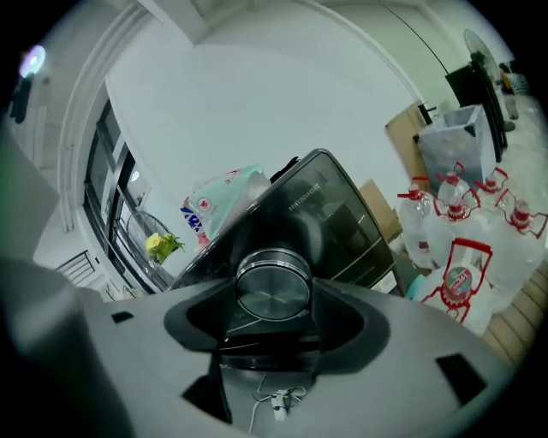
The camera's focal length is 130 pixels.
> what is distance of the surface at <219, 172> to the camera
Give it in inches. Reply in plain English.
The camera is 33 inches from the surface at <219, 172>.
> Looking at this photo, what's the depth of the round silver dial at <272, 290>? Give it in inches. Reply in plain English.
Roughly 3 inches.
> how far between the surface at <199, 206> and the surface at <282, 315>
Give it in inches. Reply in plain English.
Approximately 8 inches.
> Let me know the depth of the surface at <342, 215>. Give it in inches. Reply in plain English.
4 inches.
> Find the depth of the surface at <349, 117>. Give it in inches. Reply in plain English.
Its depth is about 26 inches.
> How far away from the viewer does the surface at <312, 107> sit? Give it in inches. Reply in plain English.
About 26 inches from the camera.
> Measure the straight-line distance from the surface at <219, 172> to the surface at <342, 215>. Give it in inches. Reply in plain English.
36 inches or so.
